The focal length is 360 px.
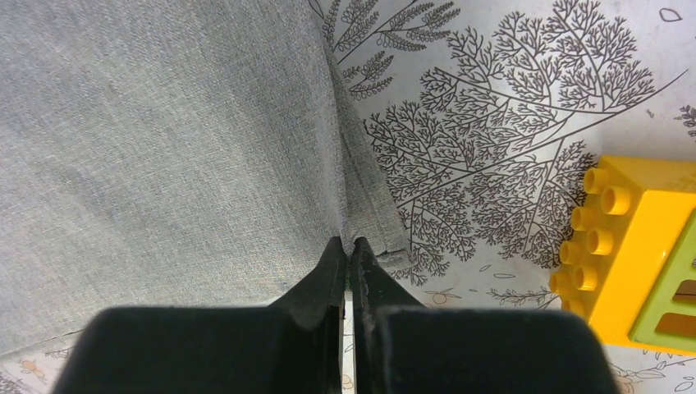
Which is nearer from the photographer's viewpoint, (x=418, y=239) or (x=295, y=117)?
(x=295, y=117)

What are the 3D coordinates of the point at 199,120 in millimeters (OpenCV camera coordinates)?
(-66, -35, 152)

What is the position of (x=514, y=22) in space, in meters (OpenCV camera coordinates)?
(0.055, -0.060, 0.119)

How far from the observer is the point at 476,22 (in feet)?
0.40

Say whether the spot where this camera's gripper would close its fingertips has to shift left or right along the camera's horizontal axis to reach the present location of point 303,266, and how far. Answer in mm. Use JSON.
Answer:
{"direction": "left", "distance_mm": 22}

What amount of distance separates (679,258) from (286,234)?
0.14 metres

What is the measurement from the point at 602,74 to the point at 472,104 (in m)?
0.04

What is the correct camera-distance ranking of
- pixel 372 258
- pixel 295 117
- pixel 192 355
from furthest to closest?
pixel 295 117 > pixel 372 258 > pixel 192 355

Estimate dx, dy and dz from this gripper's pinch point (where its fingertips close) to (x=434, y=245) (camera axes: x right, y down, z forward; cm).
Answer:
(3.9, 0.2, 1.5)

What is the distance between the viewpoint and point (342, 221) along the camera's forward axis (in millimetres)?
153

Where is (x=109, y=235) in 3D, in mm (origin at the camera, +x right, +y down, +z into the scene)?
(-130, 19, 189)

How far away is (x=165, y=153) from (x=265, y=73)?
0.208ft

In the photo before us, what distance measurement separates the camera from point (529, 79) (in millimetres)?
126

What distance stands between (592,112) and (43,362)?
1.304 feet

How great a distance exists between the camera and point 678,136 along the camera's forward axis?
0.411ft

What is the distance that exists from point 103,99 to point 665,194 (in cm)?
21.3

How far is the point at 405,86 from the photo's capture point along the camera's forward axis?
0.442 feet

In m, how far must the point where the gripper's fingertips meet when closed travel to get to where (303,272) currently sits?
0.04

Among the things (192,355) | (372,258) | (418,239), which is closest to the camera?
(192,355)

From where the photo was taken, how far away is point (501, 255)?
6.31 inches

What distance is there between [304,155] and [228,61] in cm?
4.7

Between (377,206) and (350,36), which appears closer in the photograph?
(350,36)

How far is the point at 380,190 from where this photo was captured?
6.13 inches

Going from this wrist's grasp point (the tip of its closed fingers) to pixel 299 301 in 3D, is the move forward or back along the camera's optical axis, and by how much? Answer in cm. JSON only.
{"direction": "back", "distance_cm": 6.9}

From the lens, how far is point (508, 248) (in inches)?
6.21

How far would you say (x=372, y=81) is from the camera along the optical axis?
0.14m
